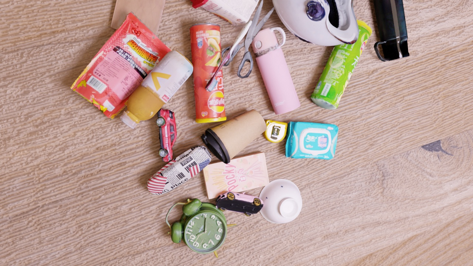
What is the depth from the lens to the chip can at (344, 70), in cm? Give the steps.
Edge pixels: (362, 20), (321, 107)
True size parallel to the image plane ≈ 23.8 cm
Size in the image = √((362 − 321)² + (107 − 20)²) = 96 px
Focal length ≈ 340 px
Depth = focal length × true size / size in the image = 340 × 23.8 / 96 = 84.3 cm
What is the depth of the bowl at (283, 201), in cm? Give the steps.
Edge pixels: (280, 178), (280, 223)
True size parallel to the image plane ≈ 11.2 cm
Size in the image = 223 − 178 = 45 px
Depth = focal length × true size / size in the image = 340 × 11.2 / 45 = 84.6 cm
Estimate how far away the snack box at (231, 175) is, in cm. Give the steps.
Edge pixels: (205, 182), (267, 168)
True size parallel to the image plane ≈ 15.6 cm
Size in the image = √((267 − 205)² + (182 − 168)²) = 64 px
Depth = focal length × true size / size in the image = 340 × 15.6 / 64 = 82.9 cm
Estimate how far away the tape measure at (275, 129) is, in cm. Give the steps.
Edge pixels: (264, 131), (285, 135)
True size parallel to the image plane ≈ 5.4 cm
Size in the image = √((285 − 264)² + (135 − 131)²) = 21 px
Depth = focal length × true size / size in the image = 340 × 5.4 / 21 = 87.4 cm
